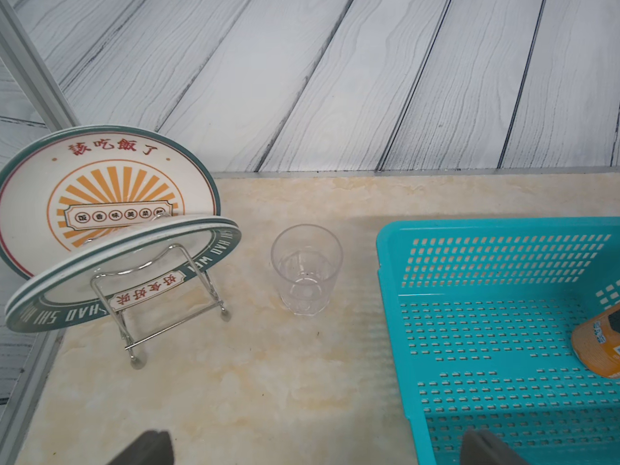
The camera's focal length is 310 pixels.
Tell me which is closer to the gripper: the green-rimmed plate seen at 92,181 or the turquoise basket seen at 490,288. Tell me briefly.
The green-rimmed plate sits closer.
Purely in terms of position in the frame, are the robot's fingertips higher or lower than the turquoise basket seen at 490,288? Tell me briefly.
The robot's fingertips are lower in the frame.
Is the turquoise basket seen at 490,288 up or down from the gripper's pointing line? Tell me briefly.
The gripper should go down.
